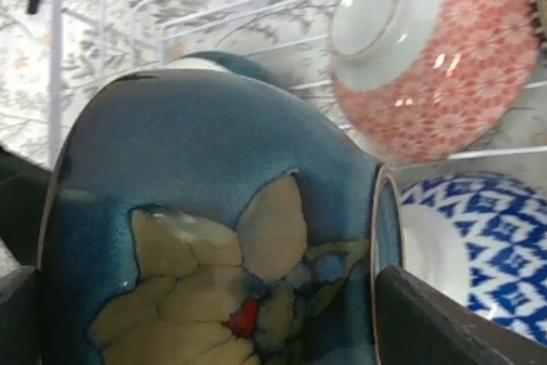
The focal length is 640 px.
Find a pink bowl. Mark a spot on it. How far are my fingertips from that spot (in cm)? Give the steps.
Where the fingertips would meet: pixel (210, 280), depth ≈ 14.9 cm
Pink bowl: pixel (432, 31), depth ≈ 28.5 cm
Forward = object depth - fingertip depth = 28.5 - 14.9 = 13.6 cm
Right of the fingertips ≈ 9.8 cm
Down from the fingertips ≈ -9.4 cm
Straight-line distance = √(forward² + right² + down²) = √(13.6² + 9.8² + (-9.4)²) = 19.2 cm
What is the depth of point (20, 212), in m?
0.286
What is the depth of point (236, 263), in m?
0.133
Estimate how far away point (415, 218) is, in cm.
29.2
